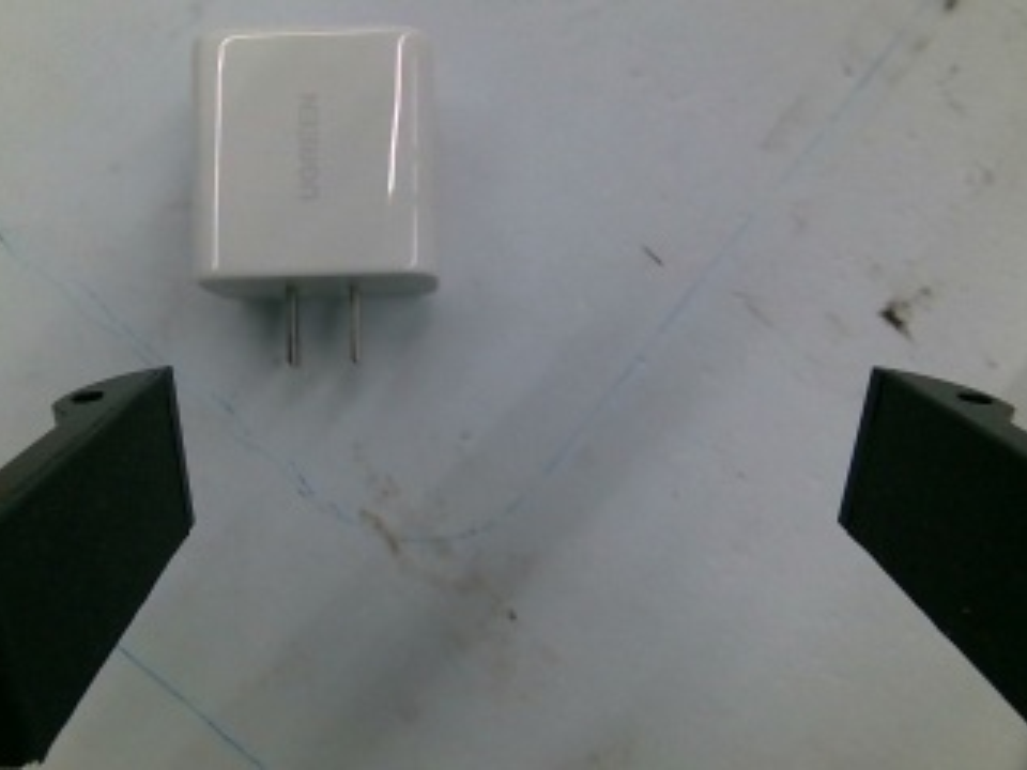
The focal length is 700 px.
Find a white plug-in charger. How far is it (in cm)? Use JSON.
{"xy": [312, 94], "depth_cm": 13.0}
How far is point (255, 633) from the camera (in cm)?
15.4
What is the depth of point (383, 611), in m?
0.155
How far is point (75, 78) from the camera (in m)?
0.158
